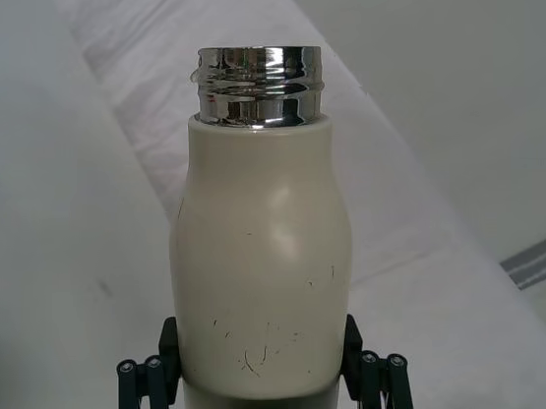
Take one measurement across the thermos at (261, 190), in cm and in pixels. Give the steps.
Physical size ≈ 12.0 cm
Edges: (261, 46), (261, 399)
Size in pixels = 399 - 46 = 353 px
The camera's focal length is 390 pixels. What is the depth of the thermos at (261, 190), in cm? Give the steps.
Distance = focal length * physical size / size in pixels = 390 * 12.0 / 353 = 13.3 cm
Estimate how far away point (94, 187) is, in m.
0.457
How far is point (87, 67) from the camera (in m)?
0.626
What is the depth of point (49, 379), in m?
0.281
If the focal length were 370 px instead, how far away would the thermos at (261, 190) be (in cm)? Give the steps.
Distance = focal length * physical size / size in pixels = 370 * 12.0 / 353 = 12.6 cm
